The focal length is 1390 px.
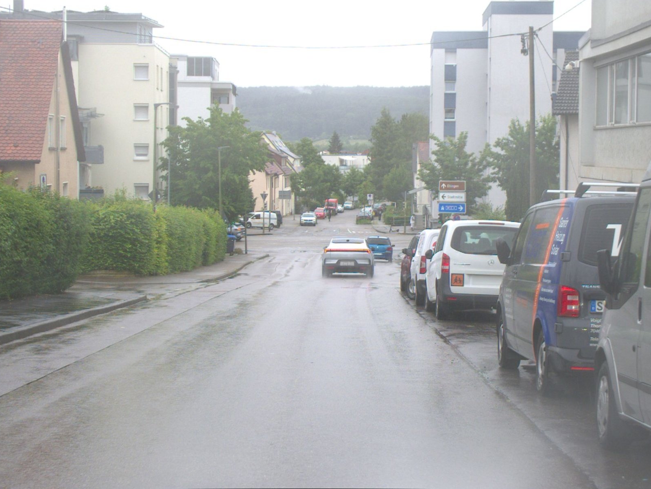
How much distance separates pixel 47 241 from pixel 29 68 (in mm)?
24664

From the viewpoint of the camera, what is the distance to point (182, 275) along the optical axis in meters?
50.6

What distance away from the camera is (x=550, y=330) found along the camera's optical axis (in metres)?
13.7

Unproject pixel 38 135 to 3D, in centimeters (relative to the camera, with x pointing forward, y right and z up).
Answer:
(4931, -1019, 384)

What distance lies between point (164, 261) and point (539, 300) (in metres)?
37.5

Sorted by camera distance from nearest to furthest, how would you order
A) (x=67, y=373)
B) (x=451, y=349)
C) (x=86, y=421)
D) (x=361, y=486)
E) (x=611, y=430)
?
(x=361, y=486) → (x=611, y=430) → (x=86, y=421) → (x=67, y=373) → (x=451, y=349)

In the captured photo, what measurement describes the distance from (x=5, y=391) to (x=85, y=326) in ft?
33.3

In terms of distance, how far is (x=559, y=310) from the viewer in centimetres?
1305

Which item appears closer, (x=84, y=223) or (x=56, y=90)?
(x=84, y=223)

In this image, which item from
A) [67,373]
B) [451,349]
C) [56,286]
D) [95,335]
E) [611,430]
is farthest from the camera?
[56,286]

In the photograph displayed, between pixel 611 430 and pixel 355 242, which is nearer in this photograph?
pixel 611 430

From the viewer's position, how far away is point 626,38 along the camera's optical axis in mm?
37812

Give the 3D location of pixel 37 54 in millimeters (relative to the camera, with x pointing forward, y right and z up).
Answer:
(51779, -10737, 7021)

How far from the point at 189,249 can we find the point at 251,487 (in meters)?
45.5

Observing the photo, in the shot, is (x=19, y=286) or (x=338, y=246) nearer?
(x=19, y=286)

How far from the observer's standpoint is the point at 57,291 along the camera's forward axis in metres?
31.7

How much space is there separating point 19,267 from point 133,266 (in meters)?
20.7

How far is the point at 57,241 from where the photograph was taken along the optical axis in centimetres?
2954

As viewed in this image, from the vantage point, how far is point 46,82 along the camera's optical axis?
167ft

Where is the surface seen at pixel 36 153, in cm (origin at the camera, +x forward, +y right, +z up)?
(4888, -1020, 317)

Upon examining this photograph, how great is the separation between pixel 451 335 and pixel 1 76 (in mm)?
29934

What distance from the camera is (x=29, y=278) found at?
1102 inches

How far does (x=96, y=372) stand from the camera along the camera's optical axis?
15.5m
